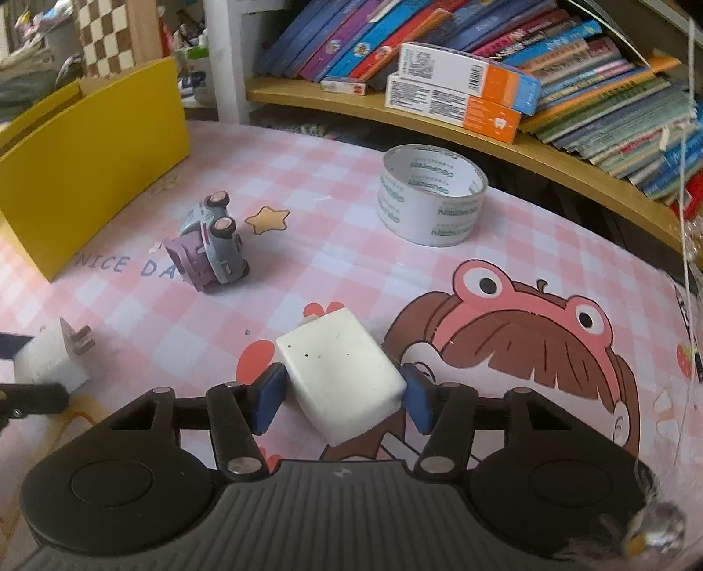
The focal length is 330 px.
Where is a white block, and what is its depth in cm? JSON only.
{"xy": [345, 381], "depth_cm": 12.6}
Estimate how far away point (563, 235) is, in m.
0.257
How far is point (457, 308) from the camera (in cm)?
20.0
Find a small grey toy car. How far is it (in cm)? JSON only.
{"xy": [206, 251], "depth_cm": 17.6}
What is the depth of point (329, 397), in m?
0.121
